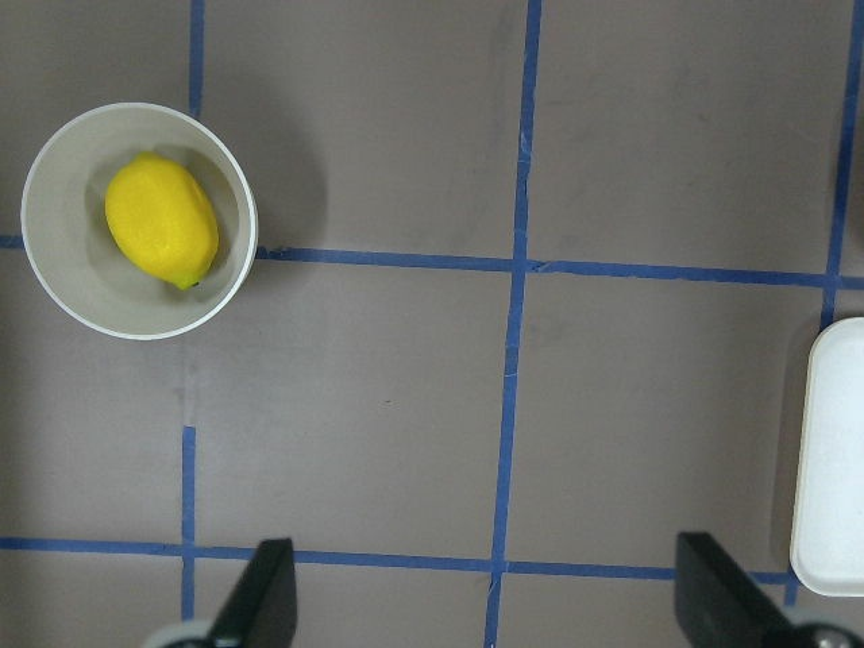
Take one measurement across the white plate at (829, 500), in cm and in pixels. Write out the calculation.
Physical size: about 21.3 cm
Edge pixels: (827, 328), (827, 594)
Size in pixels = 594 - 328 = 266 px
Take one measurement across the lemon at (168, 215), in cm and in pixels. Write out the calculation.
Physical size: about 6.8 cm
Edge pixels: (127, 257), (199, 185)
Size in pixels = sqrt((199 - 127)^2 + (257 - 185)^2) = 102 px
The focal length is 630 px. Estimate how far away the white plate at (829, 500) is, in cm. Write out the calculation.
Depth = focal length * physical size / size in pixels = 630 * 21.3 / 266 = 50.4 cm
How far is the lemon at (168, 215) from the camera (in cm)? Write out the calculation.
Depth = focal length * physical size / size in pixels = 630 * 6.8 / 102 = 42.0 cm
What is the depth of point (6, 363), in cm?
48.5
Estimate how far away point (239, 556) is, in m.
0.502
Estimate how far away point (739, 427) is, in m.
0.488
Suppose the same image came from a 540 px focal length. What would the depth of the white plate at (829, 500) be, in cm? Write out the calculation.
Depth = focal length * physical size / size in pixels = 540 * 21.3 / 266 = 43.2 cm
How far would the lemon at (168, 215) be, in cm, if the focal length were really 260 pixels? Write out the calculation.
Depth = focal length * physical size / size in pixels = 260 * 6.8 / 102 = 17.3 cm
